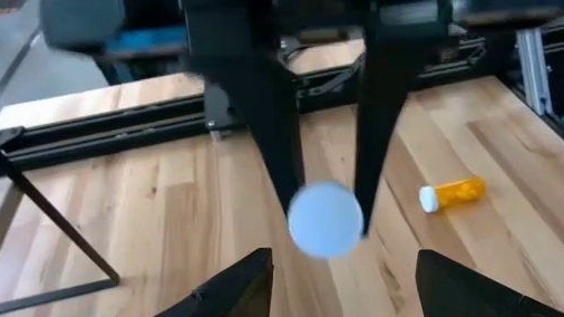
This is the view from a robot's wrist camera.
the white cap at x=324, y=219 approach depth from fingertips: 14 mm
